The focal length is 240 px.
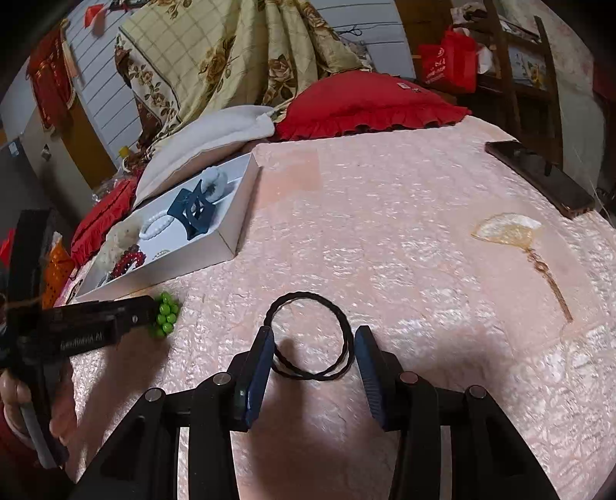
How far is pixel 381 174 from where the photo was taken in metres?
0.229

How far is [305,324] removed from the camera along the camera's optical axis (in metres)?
0.142

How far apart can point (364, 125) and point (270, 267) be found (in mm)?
301

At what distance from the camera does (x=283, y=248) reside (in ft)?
0.638

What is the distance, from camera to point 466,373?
9.2 centimetres

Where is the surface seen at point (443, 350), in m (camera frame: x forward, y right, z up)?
(0.104, 0.069, -0.040)

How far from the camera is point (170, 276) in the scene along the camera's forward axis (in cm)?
21.9

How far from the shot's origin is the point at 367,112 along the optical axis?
0.324 metres

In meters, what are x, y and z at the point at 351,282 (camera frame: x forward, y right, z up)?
(0.152, 0.027, -0.006)

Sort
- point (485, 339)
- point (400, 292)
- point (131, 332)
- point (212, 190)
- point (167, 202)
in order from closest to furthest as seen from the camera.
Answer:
point (485, 339), point (400, 292), point (131, 332), point (212, 190), point (167, 202)

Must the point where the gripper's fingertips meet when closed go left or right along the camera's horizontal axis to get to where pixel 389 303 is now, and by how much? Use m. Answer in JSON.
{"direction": "right", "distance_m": 0.045}

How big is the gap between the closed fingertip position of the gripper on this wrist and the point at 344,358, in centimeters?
2.1

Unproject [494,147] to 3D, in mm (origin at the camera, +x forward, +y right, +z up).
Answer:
(205, 240, 165)

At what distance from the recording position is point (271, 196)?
26.1 centimetres

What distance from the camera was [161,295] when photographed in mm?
181

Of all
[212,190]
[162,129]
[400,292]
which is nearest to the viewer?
[400,292]

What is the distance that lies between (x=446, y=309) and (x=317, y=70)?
1.036 metres

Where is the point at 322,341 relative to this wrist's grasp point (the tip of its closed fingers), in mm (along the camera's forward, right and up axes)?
(2, 6, -2)

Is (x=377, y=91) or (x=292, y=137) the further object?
(x=292, y=137)

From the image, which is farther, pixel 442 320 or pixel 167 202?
pixel 167 202

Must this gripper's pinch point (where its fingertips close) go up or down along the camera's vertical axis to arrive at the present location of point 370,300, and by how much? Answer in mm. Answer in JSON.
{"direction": "up", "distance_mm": 20}

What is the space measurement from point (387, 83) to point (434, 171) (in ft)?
0.835

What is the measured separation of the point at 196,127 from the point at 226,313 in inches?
19.45

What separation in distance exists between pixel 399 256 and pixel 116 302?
0.206m

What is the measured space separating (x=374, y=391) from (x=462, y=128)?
0.410m

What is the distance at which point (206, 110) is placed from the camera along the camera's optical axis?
0.760 m

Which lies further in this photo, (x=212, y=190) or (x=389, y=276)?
(x=212, y=190)
